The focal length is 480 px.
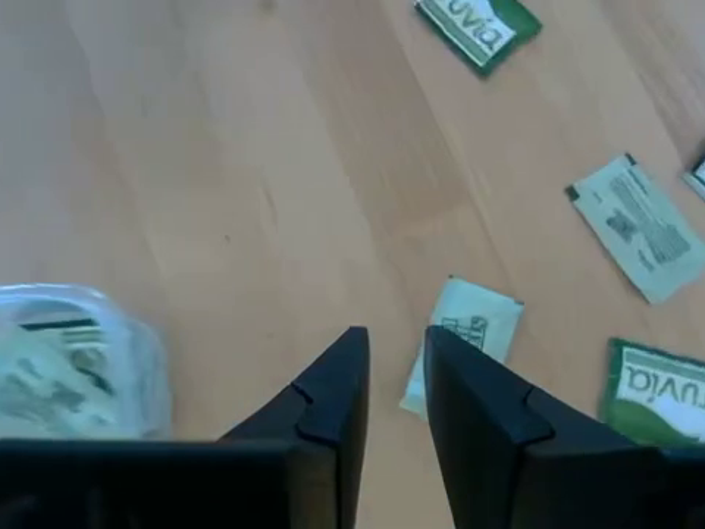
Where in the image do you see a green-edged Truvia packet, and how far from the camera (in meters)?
[671, 393], 0.192 meters

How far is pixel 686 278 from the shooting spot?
20.1cm

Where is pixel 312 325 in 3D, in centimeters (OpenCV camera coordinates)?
(-1.8, 2.6, 20.6)

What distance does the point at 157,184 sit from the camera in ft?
0.718

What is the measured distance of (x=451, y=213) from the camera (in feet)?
0.692

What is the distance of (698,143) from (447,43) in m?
0.122

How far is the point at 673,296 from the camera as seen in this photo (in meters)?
0.201

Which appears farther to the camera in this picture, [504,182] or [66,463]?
[504,182]

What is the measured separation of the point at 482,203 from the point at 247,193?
10.6 cm

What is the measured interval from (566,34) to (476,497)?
0.221 meters

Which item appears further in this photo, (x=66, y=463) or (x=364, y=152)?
(x=364, y=152)

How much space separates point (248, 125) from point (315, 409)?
182 millimetres

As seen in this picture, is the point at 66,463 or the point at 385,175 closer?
the point at 66,463

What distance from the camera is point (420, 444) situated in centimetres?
19.6

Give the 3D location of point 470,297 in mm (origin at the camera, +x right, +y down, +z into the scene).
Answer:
(51, 14, 204)

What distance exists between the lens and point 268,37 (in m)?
0.228

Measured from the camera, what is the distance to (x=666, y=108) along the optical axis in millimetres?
214

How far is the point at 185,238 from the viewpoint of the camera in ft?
0.703
